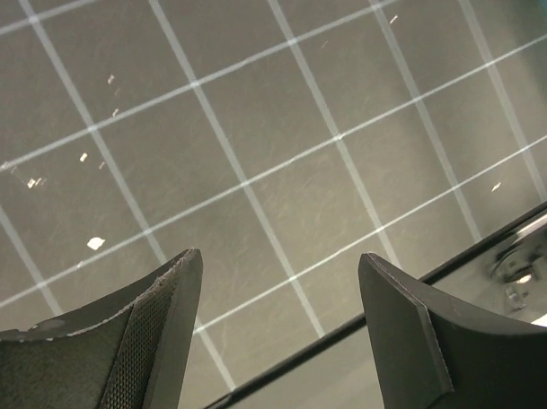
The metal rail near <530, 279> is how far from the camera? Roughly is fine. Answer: 407 millimetres
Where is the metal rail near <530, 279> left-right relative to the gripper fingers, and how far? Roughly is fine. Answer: right by 287 millimetres
